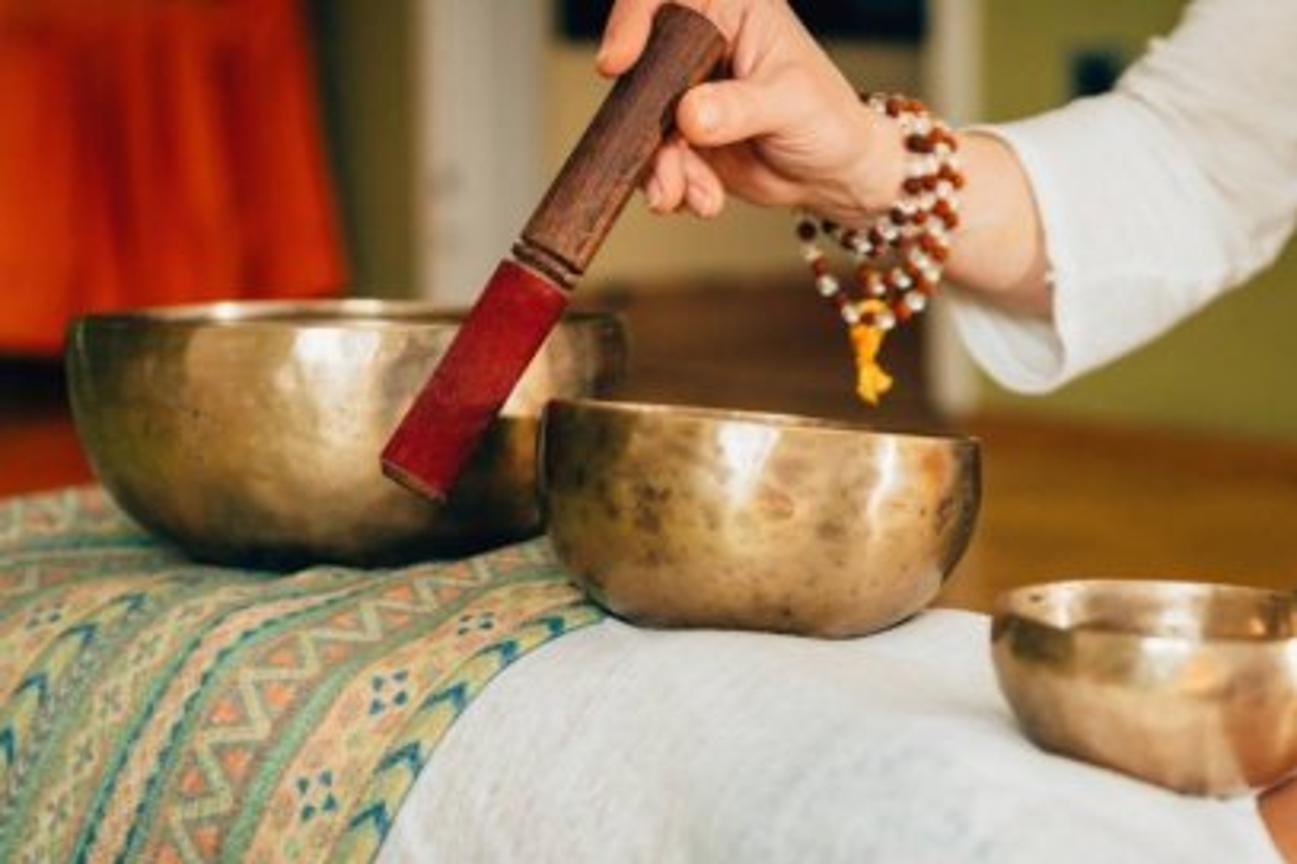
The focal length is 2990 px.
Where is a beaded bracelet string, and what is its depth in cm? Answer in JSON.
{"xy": [890, 243], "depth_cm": 129.5}
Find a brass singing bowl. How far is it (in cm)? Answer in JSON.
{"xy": [304, 428], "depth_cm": 116.5}
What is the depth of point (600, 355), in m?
1.232
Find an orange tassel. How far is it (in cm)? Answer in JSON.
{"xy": [868, 358], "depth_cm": 126.9}
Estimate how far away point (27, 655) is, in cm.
116.9
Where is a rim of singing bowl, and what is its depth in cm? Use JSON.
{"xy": [1158, 591], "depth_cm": 102.8}
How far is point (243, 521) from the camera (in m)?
1.187
